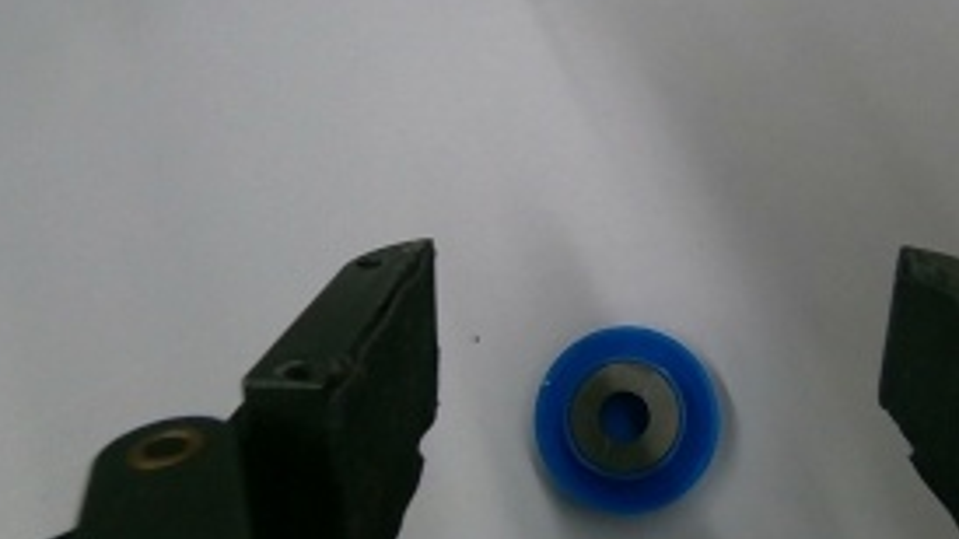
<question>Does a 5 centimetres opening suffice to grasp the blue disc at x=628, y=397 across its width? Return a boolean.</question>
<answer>True</answer>
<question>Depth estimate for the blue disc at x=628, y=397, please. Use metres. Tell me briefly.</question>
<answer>The distance from the camera to the blue disc at x=628, y=397 is 0.124 metres.</answer>
